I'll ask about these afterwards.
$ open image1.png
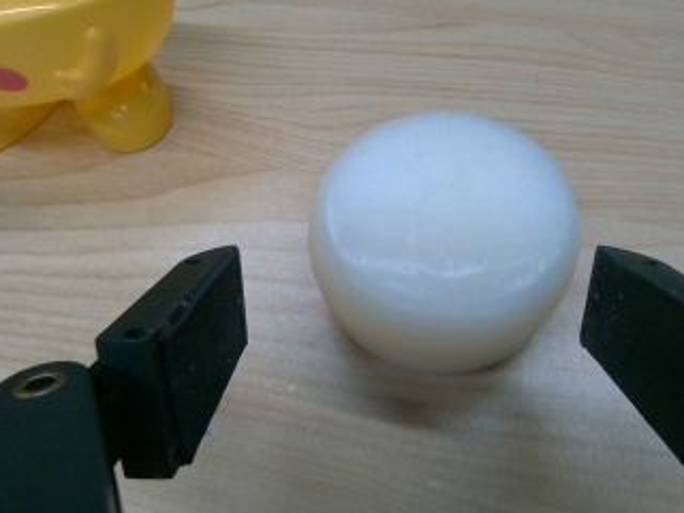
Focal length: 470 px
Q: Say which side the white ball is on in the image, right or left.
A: Right.
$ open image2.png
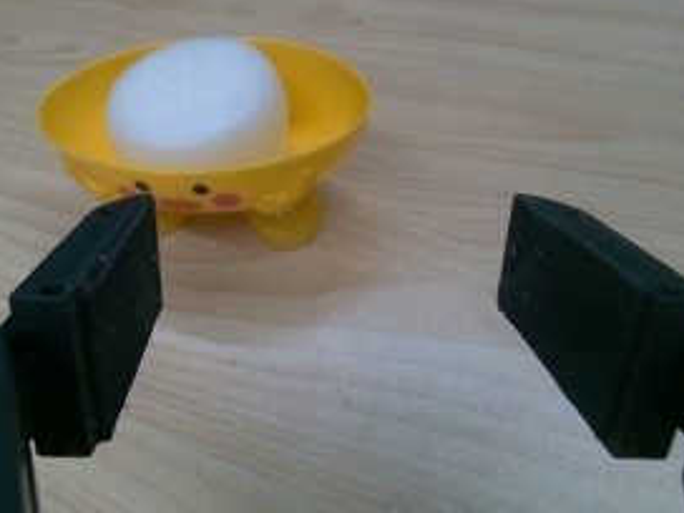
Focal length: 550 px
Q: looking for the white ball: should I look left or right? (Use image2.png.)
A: Left.
